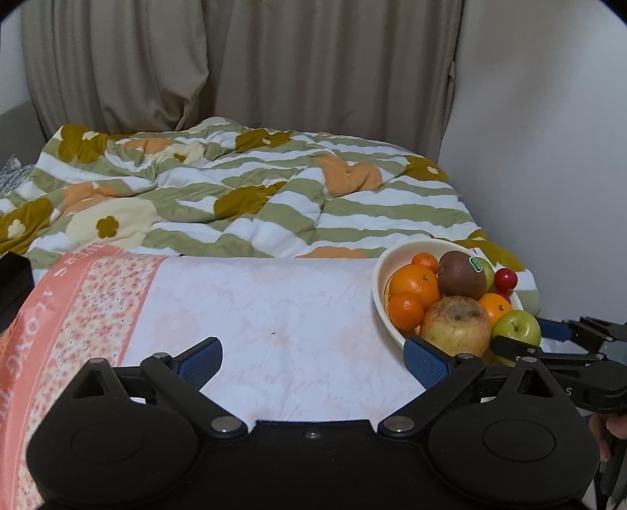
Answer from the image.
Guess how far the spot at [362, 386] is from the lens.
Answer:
25 cm.
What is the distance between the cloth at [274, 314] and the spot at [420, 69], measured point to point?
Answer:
136 cm.
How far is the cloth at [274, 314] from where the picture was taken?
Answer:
30 cm.
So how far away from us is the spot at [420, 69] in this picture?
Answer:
106 cm.
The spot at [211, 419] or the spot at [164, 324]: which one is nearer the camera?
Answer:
The spot at [211, 419].
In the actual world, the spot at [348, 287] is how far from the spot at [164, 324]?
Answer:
21 cm.
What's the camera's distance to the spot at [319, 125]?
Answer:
128 cm.
